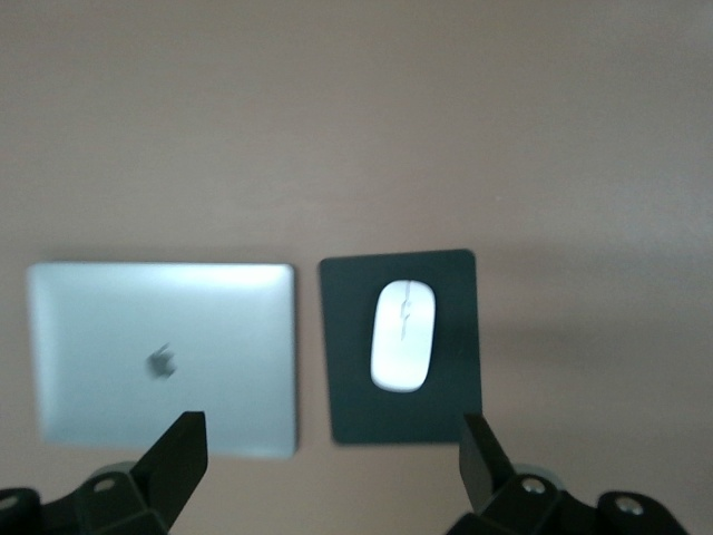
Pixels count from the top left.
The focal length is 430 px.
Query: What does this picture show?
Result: A closed silver laptop lies on a plain beige surface beside a white mouse on a dark mouse pad, with black gripper parts visible at the bottom edge.
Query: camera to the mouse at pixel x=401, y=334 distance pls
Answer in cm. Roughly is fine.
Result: About 44 cm.
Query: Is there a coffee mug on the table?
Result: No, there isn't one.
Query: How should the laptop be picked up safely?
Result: Grip it firmly by its edges and keep it level, without squeezing or pressing hard on the lid.
